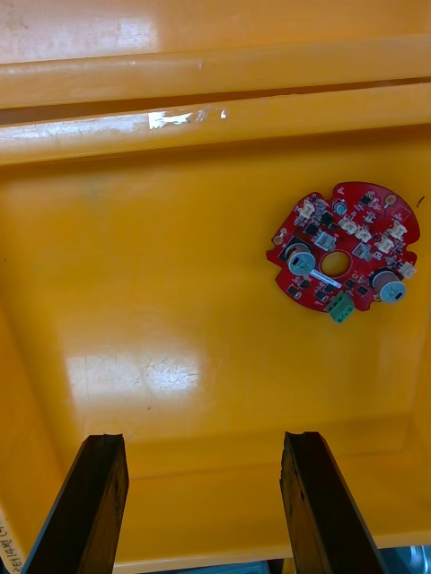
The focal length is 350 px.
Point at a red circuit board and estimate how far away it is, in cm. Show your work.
Position in the image: (376, 212)
Edges: (303, 305), (388, 190)
Apparent size = √((388 - 303)² + (305 - 190)²) = 143 px
True size ≈ 8.9 cm
Depth = focal length × true size / apparent size = 350 × 8.9 / 143 = 21.8 cm
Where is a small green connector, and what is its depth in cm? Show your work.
Position in the image: (340, 308)
Edges: (331, 316), (350, 297)
Apparent size = √((350 - 331)² + (316 - 297)²) = 27 px
True size ≈ 1.8 cm
Depth = focal length × true size / apparent size = 350 × 1.8 / 27 = 23.3 cm
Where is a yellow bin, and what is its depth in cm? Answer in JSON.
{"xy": [135, 272], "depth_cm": 23.3}
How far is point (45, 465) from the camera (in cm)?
27.9
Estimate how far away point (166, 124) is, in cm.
14.1
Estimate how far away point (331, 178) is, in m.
0.215
